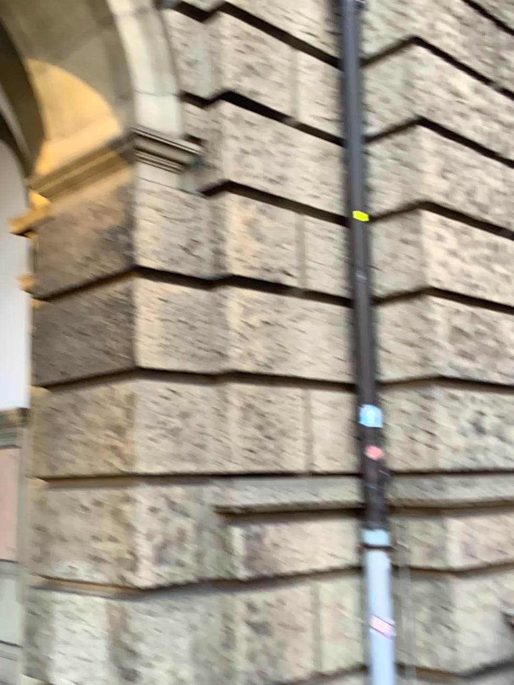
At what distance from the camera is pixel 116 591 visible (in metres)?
3.87

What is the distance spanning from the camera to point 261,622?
13.6 ft

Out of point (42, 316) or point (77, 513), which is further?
point (42, 316)

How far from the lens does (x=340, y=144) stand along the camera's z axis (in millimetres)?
4972

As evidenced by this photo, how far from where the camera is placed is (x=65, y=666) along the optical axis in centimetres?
409

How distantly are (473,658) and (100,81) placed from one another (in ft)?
11.9

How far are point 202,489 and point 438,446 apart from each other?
1.35m

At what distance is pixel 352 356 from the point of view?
4.80 m

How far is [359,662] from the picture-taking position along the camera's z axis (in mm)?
4543

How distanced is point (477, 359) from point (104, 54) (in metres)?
2.66

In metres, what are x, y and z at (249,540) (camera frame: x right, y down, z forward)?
(-0.04, 1.00, 4.21)

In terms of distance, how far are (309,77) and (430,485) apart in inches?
96.6

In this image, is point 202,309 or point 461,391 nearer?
point 202,309

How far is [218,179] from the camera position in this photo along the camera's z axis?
14.5 ft

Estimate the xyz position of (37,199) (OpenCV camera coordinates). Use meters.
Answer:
(-1.27, -0.83, 4.75)

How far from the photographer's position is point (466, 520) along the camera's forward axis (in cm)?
455

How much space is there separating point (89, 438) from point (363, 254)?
193 cm

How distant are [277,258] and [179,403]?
102 cm

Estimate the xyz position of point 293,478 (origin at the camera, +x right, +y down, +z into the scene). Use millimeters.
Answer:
(190, 714, 4413)

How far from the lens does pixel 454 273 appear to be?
4.80 meters
